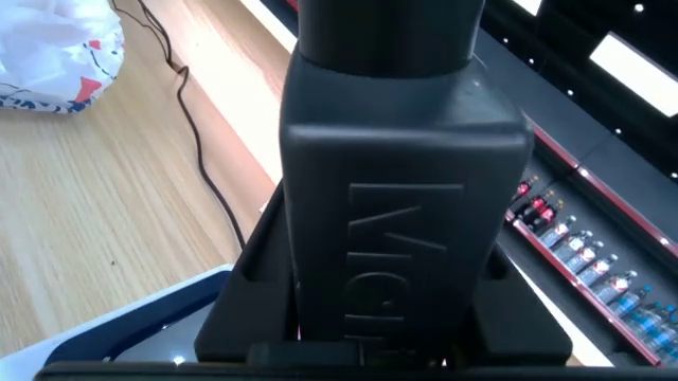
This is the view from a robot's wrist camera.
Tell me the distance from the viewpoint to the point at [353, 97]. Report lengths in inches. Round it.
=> 2
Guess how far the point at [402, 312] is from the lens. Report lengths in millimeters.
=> 73
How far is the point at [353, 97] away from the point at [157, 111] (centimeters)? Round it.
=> 42
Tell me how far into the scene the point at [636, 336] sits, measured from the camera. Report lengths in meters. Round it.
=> 1.71
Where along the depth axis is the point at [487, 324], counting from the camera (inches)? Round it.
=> 3
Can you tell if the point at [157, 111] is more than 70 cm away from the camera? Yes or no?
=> no
